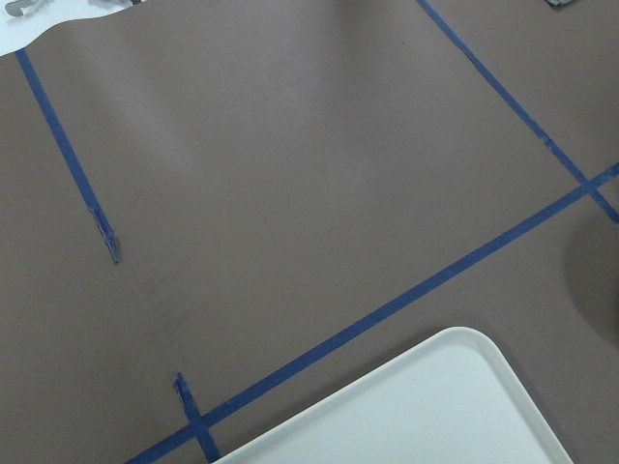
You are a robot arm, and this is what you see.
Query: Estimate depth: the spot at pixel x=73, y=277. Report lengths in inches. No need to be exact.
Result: 14 in.
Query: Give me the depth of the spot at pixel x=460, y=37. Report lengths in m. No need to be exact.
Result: 0.48 m.
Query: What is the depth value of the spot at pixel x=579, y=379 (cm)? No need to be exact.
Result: 36 cm.
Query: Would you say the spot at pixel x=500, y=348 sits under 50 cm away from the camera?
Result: Yep.
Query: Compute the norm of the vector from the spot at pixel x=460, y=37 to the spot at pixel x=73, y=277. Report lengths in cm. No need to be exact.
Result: 45 cm.
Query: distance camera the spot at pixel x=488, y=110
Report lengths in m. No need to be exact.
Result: 0.45 m.
